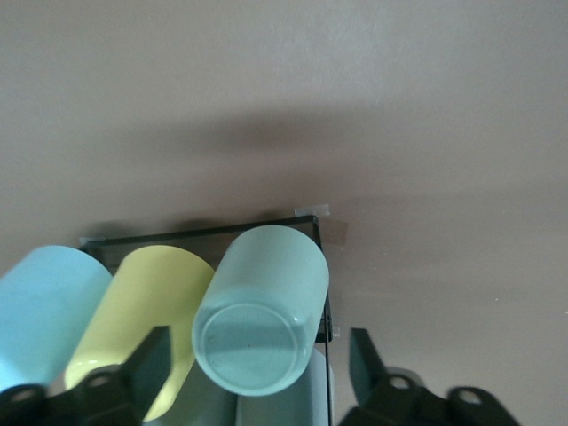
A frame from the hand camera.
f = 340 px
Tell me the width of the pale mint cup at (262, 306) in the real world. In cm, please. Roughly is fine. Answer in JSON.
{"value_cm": 6}
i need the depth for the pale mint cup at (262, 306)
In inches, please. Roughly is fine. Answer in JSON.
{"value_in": 6}
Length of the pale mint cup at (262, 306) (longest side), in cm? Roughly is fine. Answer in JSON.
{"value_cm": 9}
